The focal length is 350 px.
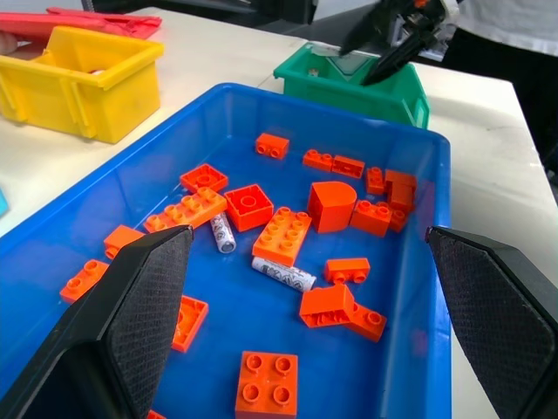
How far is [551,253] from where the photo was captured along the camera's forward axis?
0.973ft

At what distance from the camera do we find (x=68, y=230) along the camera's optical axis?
20.7cm

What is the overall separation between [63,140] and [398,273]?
0.37 meters

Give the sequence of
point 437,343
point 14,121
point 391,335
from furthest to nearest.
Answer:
point 14,121, point 391,335, point 437,343

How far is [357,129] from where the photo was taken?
33.0 cm

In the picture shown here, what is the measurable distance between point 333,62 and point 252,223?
0.27 m

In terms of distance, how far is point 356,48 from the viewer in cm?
40.0

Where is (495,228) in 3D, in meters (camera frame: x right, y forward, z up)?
(0.201, 0.311, -0.015)

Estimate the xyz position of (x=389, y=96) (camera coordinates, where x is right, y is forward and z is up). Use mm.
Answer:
(109, 331, 112)

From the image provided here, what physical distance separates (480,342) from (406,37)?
0.36 m

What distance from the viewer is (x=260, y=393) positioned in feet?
0.55

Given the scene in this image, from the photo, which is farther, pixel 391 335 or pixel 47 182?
pixel 47 182

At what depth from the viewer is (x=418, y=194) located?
0.30 m

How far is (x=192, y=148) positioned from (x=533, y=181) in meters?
0.39

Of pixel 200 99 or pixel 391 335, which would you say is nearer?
pixel 391 335

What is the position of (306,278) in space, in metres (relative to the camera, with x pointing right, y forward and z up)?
(0.020, 0.231, -0.045)

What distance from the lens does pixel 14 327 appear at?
0.19 metres

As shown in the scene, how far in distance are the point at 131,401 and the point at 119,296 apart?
0.02m

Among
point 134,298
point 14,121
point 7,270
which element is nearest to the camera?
point 134,298

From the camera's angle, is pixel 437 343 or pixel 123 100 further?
pixel 123 100

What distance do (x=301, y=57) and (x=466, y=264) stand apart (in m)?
0.38

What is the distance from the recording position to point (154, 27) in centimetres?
63.9

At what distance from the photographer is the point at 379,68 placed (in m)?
0.38
